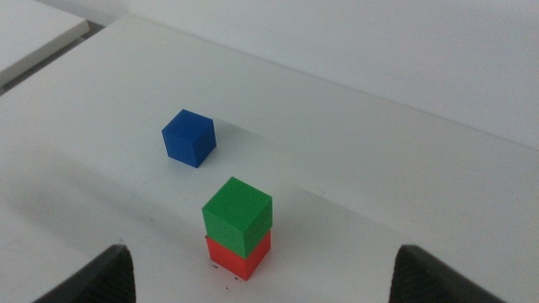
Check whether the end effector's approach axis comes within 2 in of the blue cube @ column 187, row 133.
no
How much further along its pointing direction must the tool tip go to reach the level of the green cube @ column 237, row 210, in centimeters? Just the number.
26.4
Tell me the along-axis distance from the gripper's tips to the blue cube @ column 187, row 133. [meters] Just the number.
0.424
